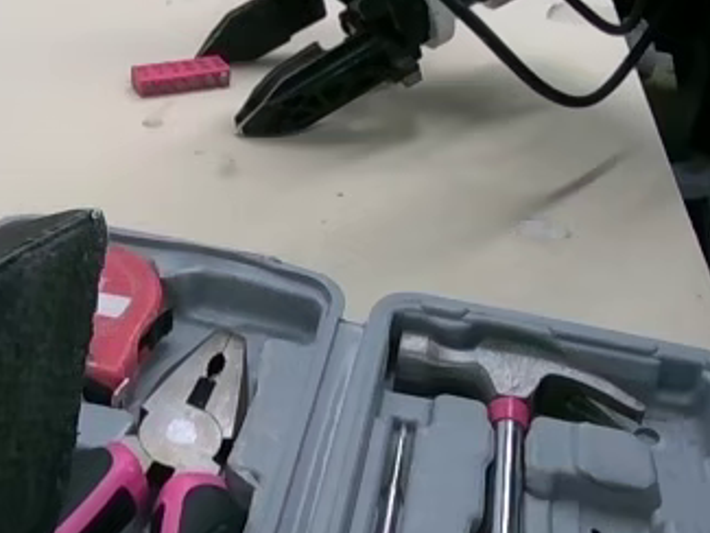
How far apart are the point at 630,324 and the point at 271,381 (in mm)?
145

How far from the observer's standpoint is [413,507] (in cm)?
21.2

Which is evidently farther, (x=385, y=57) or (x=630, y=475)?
(x=385, y=57)

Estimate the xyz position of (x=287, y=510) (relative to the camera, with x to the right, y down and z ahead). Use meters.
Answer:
(-0.016, 0.059, 0.204)

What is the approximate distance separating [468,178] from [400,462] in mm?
192

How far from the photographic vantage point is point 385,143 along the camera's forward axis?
411mm

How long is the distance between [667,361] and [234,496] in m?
0.136

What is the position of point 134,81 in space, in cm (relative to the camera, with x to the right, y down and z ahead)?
(-10.9, -9.1, 43.2)

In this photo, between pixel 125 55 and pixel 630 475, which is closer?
pixel 630 475

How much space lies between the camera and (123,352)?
0.240 metres

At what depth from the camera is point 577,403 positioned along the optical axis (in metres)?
0.251

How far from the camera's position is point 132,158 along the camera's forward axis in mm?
379

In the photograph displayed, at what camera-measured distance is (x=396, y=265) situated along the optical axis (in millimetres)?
331

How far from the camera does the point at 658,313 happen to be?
0.320m

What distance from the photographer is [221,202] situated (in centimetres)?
35.6

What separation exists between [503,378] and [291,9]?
0.899 ft

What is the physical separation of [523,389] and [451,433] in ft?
0.094

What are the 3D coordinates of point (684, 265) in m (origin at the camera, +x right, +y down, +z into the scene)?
(0.135, 0.000, 0.347)

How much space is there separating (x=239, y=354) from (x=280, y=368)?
13 millimetres

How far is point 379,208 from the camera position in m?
0.363
